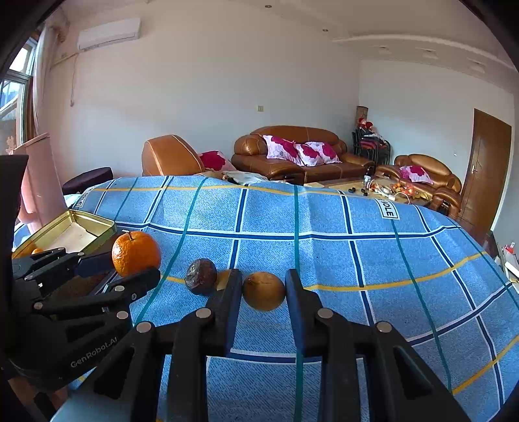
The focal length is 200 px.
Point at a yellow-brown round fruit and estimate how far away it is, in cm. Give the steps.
Pixel: (263, 291)
Edge pixels: (263, 271), (263, 311)
Size in the image = 311 − 271 = 40 px
Physical size ≈ 2.4 cm
Distance from the camera = focal length × physical size / size in the image = 200 × 2.4 / 40 = 12.0 cm
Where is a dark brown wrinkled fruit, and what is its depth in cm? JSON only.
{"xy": [200, 276], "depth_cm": 19.0}
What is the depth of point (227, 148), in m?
2.55
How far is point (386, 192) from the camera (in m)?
1.46
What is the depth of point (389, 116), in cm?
295.9
